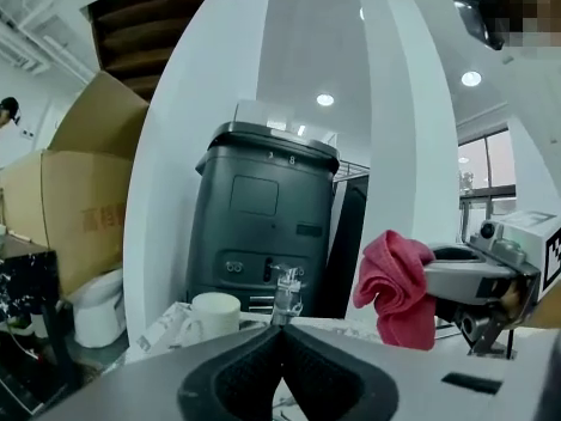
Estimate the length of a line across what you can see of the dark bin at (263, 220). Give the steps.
Real size: about 51.4 cm
Edge pixels: (196, 204), (330, 221)
Size in the image = sqrt((330 - 196)^2 + (221 - 204)^2) = 135 px
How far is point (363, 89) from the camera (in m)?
2.626
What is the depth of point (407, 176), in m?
0.427
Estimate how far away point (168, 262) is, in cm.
71.8
